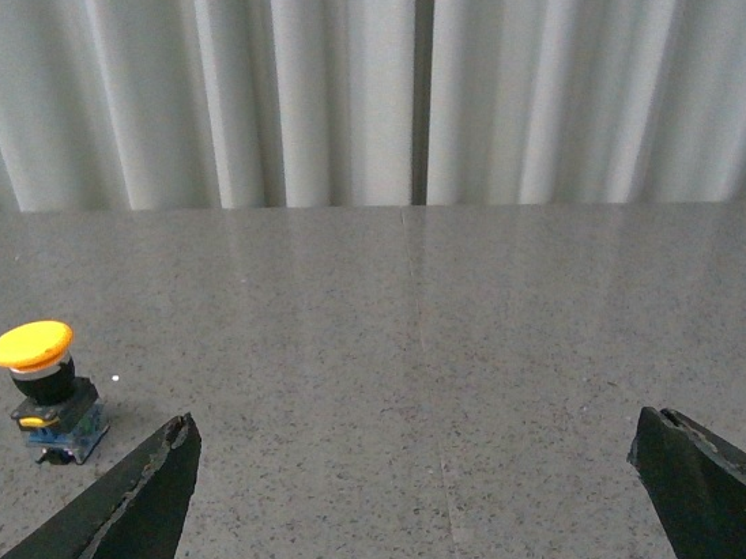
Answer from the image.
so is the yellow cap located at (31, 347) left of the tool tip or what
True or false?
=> true
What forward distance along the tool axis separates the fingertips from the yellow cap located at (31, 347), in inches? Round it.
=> 6
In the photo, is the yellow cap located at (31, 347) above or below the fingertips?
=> above
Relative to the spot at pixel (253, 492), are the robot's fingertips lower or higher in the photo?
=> higher
